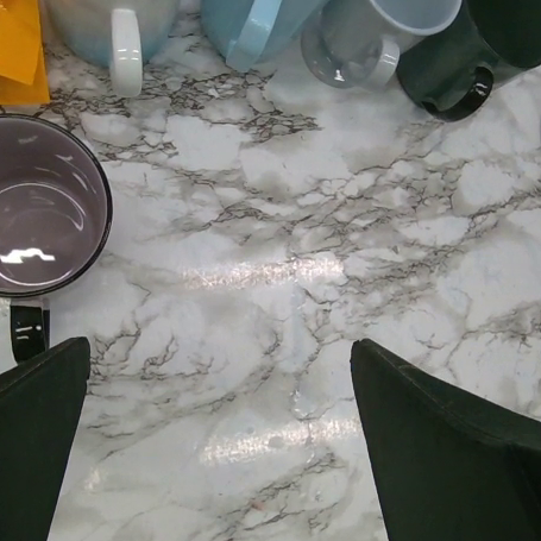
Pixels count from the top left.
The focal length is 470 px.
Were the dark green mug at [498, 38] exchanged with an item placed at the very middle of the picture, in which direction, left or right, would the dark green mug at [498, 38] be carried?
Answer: Left
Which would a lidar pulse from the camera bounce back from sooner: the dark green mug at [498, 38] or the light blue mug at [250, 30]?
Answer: The light blue mug
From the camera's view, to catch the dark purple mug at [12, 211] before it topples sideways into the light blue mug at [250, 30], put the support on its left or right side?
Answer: Right
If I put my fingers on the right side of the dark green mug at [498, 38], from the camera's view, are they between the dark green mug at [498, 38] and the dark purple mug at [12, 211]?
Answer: No
